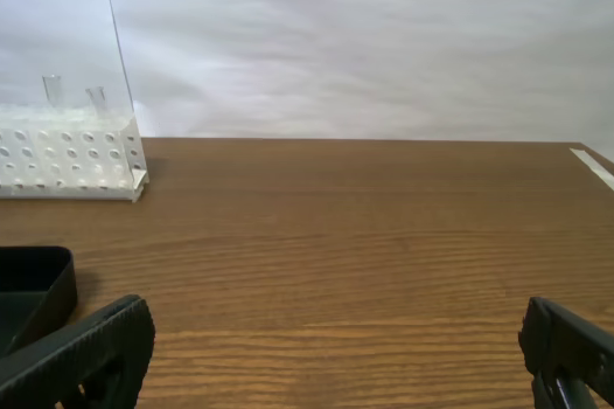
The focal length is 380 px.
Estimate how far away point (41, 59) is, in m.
0.52
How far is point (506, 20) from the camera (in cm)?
56.3
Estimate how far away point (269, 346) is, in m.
0.29
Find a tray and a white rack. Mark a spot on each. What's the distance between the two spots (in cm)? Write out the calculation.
Tray: at (19, 278), depth ≈ 30.6 cm
White rack: at (42, 152), depth ≈ 39.9 cm
Offset in the image plane ≈ 12.7 cm
Depth offset = 39.9 − 30.6 = 9.3 cm
Straight-line distance = √(offset in the image plane² + depth offset²) = √(12.7² + 9.3²) = 15.7 cm
